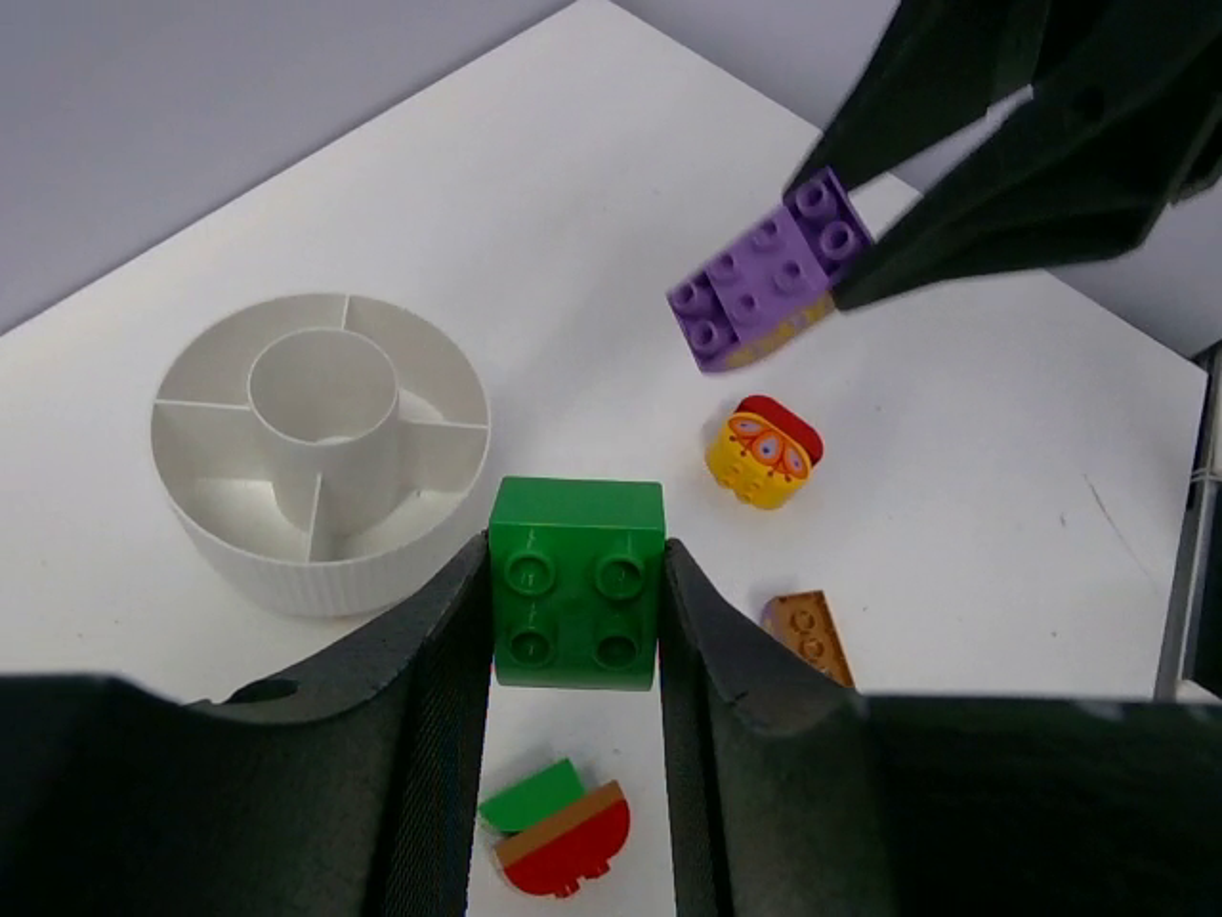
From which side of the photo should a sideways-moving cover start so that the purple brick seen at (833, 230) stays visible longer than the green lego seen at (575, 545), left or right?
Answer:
Left
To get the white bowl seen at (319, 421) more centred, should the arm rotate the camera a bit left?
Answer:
Yes
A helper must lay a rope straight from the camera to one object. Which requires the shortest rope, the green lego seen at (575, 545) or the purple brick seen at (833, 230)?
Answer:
The green lego
